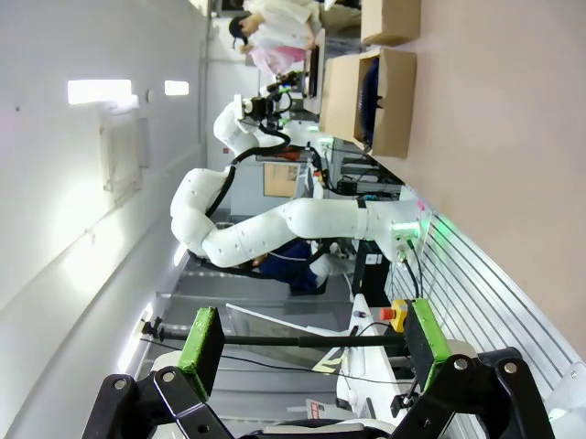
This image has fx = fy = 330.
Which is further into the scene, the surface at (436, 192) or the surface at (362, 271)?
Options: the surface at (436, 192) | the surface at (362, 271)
the surface at (362, 271)
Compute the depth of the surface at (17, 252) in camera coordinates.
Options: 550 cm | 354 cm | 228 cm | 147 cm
147 cm
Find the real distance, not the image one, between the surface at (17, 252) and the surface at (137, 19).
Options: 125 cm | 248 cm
248 cm
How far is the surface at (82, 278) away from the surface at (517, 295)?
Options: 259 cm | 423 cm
259 cm
